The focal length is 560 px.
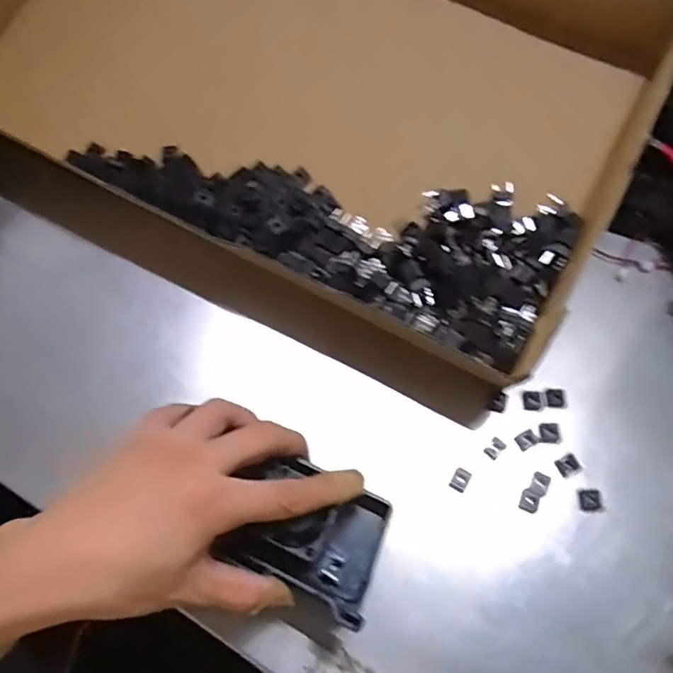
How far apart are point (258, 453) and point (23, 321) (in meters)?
0.244

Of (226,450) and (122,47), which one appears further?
(122,47)

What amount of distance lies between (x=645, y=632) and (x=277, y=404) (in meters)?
0.262

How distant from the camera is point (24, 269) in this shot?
16.89 inches

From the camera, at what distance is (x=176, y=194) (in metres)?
0.434

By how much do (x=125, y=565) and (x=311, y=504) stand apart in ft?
0.307

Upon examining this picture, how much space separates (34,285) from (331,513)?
293 millimetres

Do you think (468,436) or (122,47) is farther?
(122,47)

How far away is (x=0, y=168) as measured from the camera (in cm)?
48.5

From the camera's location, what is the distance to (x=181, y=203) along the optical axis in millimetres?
430

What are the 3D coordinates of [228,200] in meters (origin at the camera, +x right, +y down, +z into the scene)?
(-0.084, -0.107, 0.435)

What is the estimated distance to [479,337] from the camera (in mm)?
379

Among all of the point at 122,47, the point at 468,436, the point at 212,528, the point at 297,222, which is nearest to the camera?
the point at 212,528

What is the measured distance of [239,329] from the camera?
41.0cm

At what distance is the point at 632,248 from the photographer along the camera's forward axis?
0.460 metres

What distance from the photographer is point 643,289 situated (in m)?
0.435

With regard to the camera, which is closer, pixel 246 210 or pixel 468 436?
pixel 468 436

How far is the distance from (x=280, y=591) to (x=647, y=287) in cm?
35.1

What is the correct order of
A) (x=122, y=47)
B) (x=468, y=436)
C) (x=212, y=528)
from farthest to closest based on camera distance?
(x=122, y=47)
(x=468, y=436)
(x=212, y=528)

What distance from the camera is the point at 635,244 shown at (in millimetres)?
463

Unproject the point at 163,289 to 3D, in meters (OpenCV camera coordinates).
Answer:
(-0.130, -0.035, 0.418)

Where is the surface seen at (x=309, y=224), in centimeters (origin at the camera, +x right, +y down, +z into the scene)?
(-2.0, -8.4, 41.7)
